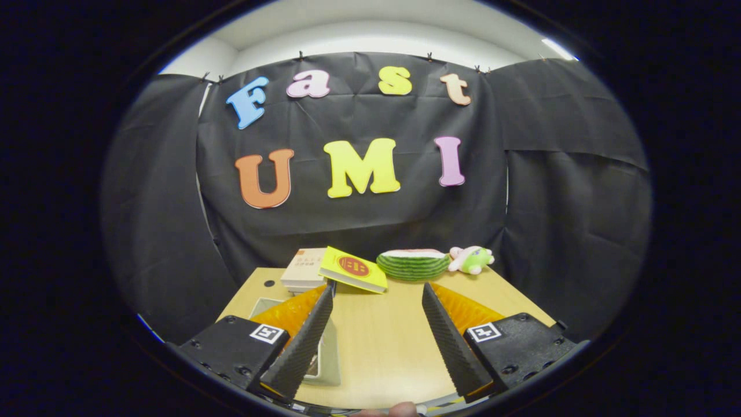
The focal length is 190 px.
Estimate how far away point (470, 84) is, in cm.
77.9
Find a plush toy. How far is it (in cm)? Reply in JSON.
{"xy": [474, 256], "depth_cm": 66.8}
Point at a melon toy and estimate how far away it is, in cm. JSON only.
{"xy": [407, 264], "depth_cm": 68.7}
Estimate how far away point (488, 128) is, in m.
0.869
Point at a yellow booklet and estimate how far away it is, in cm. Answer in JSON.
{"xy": [343, 267], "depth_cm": 66.5}
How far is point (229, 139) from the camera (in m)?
0.714
